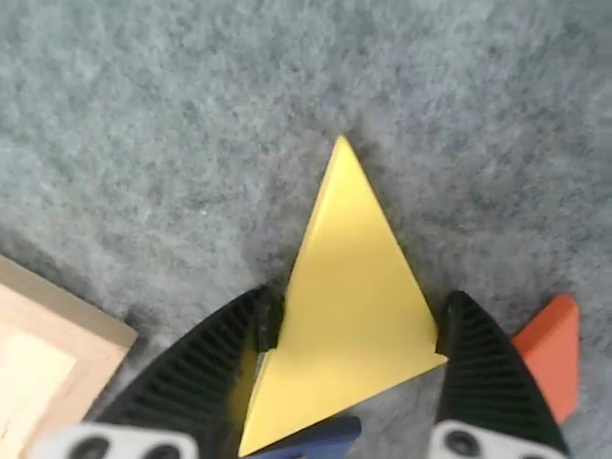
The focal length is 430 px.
Looking through the camera, the yellow triangle at <349, 288> is about 11 cm away.
The distance between the lens and pixel <491, 369> is 9 cm.
Along the camera's viewing axis, pixel <143, 73> is 10 cm out.
